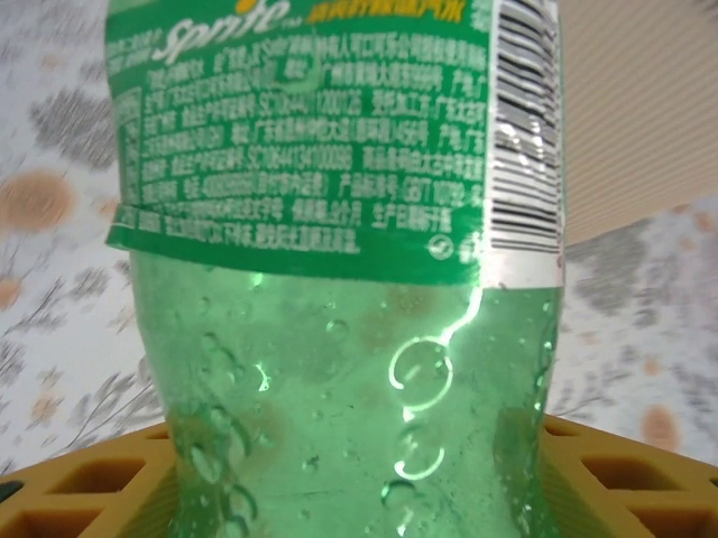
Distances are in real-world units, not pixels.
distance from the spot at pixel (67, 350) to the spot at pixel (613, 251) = 43 cm
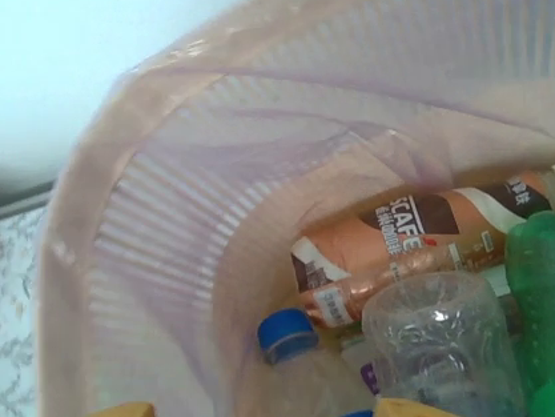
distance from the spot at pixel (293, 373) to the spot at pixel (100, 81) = 36 cm
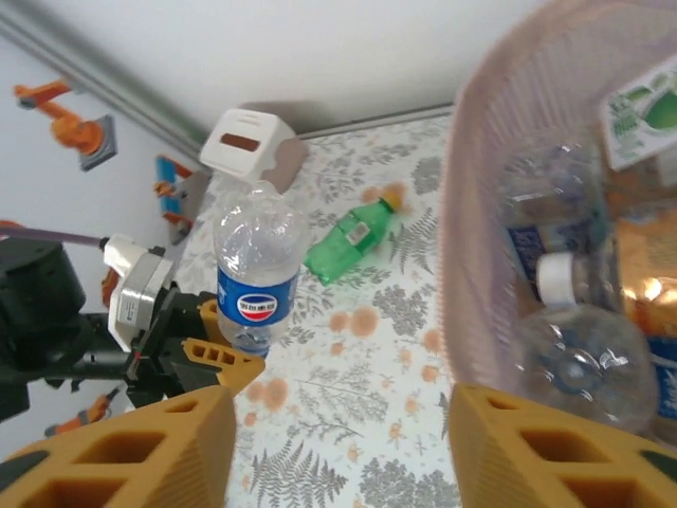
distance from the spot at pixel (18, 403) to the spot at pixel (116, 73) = 72 cm
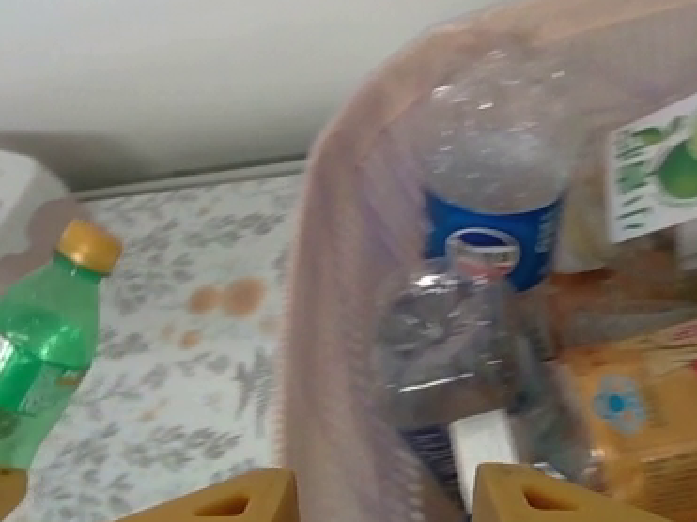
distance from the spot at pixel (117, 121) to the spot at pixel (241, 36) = 20 cm
